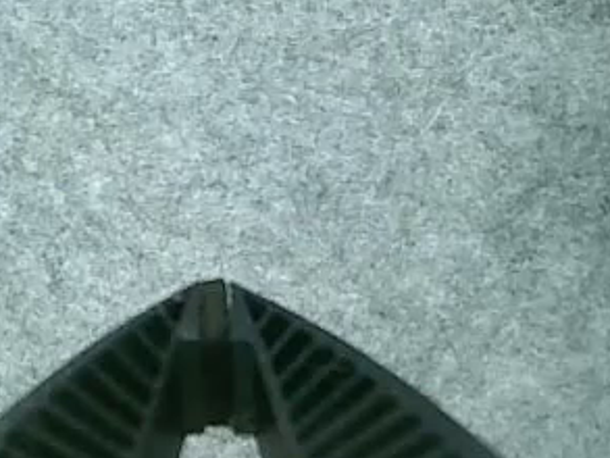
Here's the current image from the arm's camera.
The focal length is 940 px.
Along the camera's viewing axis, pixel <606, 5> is 22.9 cm out.
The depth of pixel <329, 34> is 24.3 cm.
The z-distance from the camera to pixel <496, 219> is 24.0 cm.
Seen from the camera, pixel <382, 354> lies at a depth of 24.9 cm.
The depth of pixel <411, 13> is 23.8 cm.
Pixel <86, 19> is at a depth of 25.6 cm.
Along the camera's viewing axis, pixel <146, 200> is 25.8 cm out.
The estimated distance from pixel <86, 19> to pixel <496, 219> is 12.3 cm.
